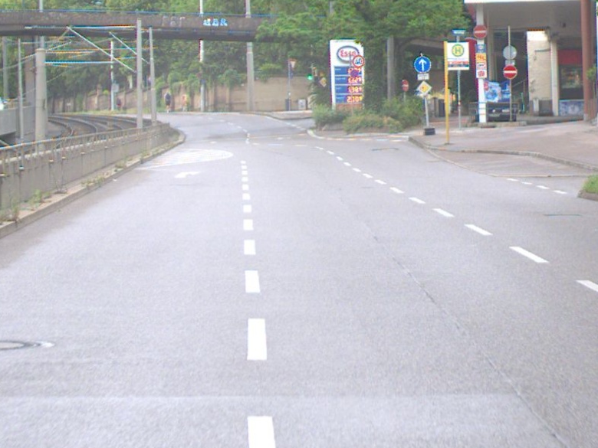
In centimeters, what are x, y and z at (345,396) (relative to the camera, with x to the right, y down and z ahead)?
(25, 93, 1422)

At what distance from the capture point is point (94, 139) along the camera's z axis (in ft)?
179

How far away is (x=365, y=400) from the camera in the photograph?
1410cm

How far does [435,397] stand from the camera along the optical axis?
14.3 meters

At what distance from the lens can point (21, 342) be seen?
17.5 meters

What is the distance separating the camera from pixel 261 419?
43.1ft

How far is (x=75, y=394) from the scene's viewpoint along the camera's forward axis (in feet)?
46.9

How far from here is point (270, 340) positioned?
17.7 metres

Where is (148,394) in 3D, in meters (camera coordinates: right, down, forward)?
(-0.82, 0.93, 14.39)

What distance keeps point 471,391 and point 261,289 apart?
841 cm

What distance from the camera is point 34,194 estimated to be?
3947cm

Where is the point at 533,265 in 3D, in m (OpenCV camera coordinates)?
(2.37, 0.42, 26.59)

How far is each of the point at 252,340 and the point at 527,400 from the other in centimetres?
393

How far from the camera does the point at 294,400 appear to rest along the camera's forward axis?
46.2ft
